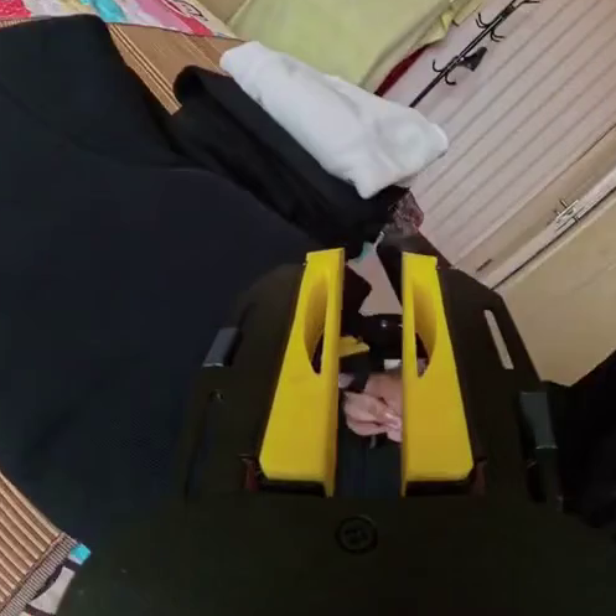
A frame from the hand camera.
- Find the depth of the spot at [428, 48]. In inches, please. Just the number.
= 72.4
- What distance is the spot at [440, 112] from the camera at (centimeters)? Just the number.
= 203.2
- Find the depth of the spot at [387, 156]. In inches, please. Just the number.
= 18.9
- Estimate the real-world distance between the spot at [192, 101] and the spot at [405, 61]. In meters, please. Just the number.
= 2.185
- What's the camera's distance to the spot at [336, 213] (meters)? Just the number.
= 0.480
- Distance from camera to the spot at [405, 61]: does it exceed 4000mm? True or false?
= False.
